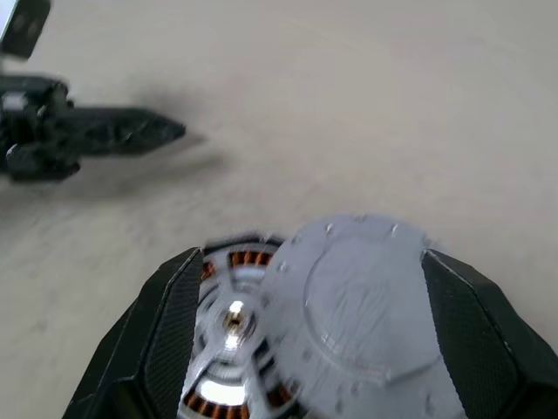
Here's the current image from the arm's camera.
Prompt: how far between the grey lid seen at (363, 300) and the point at (289, 360)
Round it.
Response: ~4 centimeters

Prompt: what depth is the grey lid seen at (363, 300) at
Round it.
Response: ~12 centimeters

Prompt: Camera-to-point at (280, 156) range? Round it.
Response: ~23 centimeters

Prompt: Can you estimate how far the point at (393, 256) is from the point at (126, 240)? Round it.
Response: ~15 centimeters

Prompt: Work out which of the point at (367, 329) and the point at (126, 240) is closer to the camera.
Response: The point at (367, 329)

Prompt: Based on this photo, what's the distance between the point at (367, 329) and the point at (384, 278)? Round it.
Response: ~2 centimeters

Prompt: distance from camera to the point at (289, 360)? Round it.
Response: ~13 centimeters

Prompt: Estimate the camera's range to the point at (393, 256). Round it.
Response: ~13 centimeters

